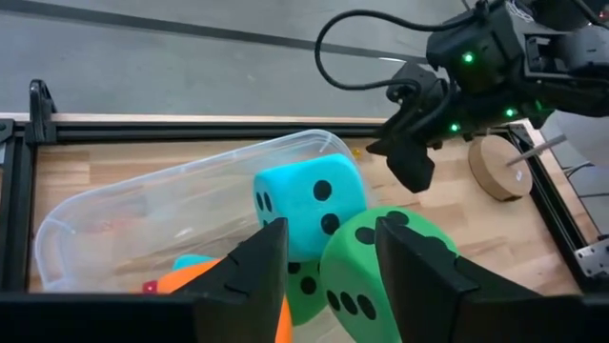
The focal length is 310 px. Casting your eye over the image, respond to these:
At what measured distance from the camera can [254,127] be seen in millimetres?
447

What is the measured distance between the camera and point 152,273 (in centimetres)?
33.0

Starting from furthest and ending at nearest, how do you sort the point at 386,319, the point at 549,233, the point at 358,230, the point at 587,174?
the point at 587,174 → the point at 549,233 → the point at 358,230 → the point at 386,319

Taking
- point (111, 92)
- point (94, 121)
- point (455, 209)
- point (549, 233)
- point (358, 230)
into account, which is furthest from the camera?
point (111, 92)

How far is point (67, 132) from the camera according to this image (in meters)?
0.343

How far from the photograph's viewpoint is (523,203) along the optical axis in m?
0.647

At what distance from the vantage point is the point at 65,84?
48.13 inches

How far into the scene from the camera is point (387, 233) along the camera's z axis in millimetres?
93

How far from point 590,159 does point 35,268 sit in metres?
0.730

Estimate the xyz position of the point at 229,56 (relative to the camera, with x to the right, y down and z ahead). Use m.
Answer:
(-0.396, -0.605, 1.631)

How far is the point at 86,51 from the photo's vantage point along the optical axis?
1.320 metres

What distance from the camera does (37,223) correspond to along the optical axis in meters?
0.312

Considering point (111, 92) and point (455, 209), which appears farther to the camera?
point (111, 92)

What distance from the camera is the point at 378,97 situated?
1974mm

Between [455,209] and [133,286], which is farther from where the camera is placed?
[455,209]

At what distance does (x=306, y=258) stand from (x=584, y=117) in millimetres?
492

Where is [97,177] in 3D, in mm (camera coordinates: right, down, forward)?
(-236, 7, 351)

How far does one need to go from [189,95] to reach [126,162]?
3.791ft

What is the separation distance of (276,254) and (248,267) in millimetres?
12

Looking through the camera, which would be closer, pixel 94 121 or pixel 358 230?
pixel 358 230

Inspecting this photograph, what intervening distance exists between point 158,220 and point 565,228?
791mm

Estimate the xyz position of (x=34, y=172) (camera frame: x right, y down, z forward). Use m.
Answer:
(-0.284, 0.001, 0.323)

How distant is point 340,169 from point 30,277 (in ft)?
1.015
